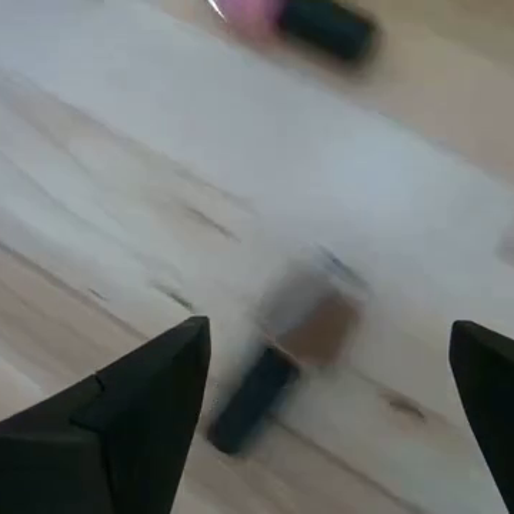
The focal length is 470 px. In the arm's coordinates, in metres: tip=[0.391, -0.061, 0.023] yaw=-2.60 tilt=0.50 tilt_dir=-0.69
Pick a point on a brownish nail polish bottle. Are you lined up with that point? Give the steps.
Brownish nail polish bottle: at (290, 356)
Going straight down, the gripper lands at: (342, 332)
Error right in the picture ≈ -0.016 m
Error up in the picture ≈ -0.008 m
Picture right, in the arm's axes = (cos(yaw), sin(yaw)) = (cos(-2.60), sin(-2.60)) = (-0.857, -0.516)
Picture up, in the arm's axes = (-sin(yaw), cos(yaw)) = (0.516, -0.857)
Move = error right × picture right + error up × picture up = -0.016 × (-0.857, -0.516) + (-0.008) × (0.516, -0.857) = (0.010, 0.015) m
Target = tip + move = (0.391, -0.061) + (0.010, 0.015) = (0.401, -0.046) m
Distance to move = √(0.010² + 0.015²) = 0.018 m
Lined up (within 0.02 m)? 0.018 < 0.02, so yes
